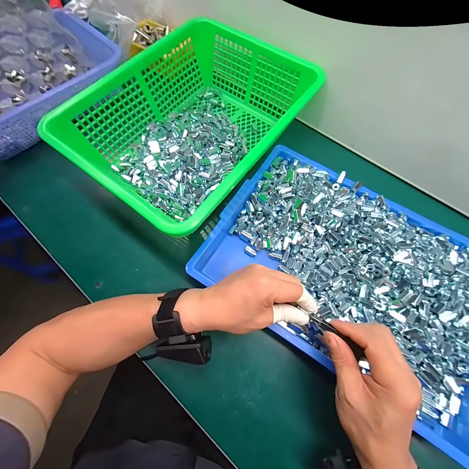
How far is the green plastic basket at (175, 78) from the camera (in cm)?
38.4
